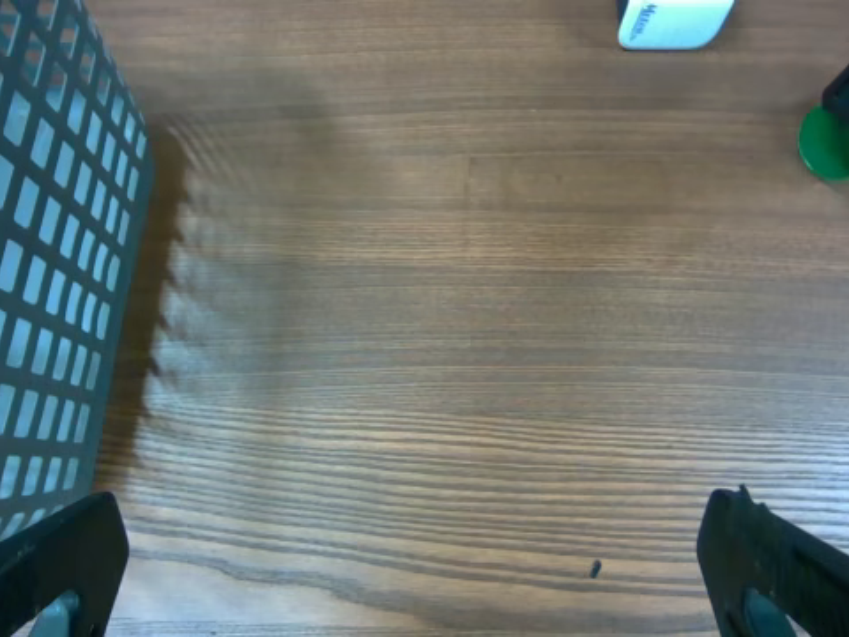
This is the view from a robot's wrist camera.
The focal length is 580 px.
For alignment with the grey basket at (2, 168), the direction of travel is left.
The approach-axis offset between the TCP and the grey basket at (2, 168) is 21.6 cm.
